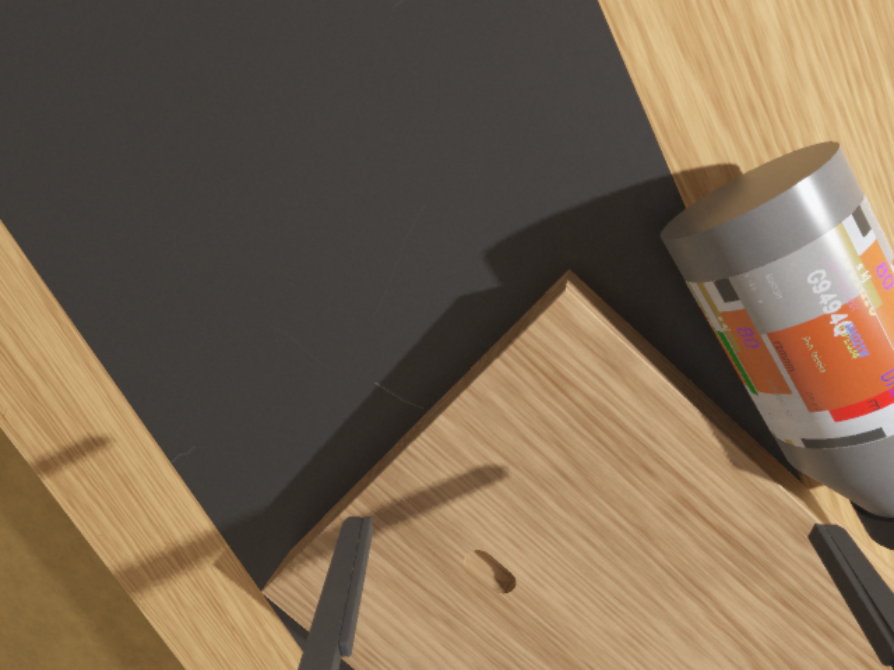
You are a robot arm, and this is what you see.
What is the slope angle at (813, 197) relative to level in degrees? 23
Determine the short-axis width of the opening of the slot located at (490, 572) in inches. 0.5
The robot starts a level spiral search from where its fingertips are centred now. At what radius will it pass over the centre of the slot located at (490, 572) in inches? 3.5
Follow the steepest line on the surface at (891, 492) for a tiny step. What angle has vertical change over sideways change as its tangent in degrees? 30
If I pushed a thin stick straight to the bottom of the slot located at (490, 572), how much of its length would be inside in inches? 0.3
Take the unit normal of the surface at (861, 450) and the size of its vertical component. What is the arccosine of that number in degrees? 18
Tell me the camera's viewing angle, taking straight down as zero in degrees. 24
